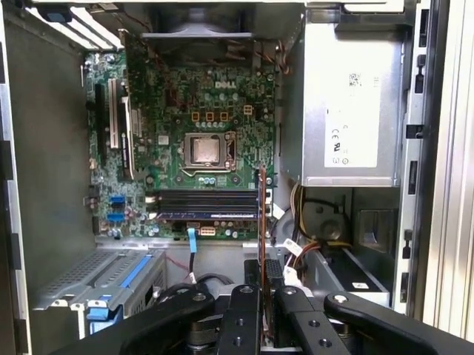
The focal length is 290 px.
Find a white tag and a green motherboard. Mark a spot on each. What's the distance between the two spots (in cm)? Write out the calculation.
White tag: at (293, 248), depth ~ 36.9 cm
Green motherboard: at (201, 120), depth ~ 37.7 cm
Offset across the image ~ 20.1 cm
Depth offset = 37.7 - 36.9 = 0.8 cm
Straight-line distance = sqrt(offset across the image**2 + depth offset**2) = sqrt(20.1**2 + 0.8**2) = 20.1 cm
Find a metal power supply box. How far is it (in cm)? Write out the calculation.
Location: (343, 116)
Edge pixels: (341, 186), (344, 33)
Apparent size = sqrt((344 - 341)**2 + (186 - 33)**2) = 153 px
Actual size ~ 12.1 cm
Distance = focal length * actual size / apparent size = 290 * 12.1 / 153 = 22.9 cm
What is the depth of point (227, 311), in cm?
9.8
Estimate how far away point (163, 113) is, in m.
0.38
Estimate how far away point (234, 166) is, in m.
0.38
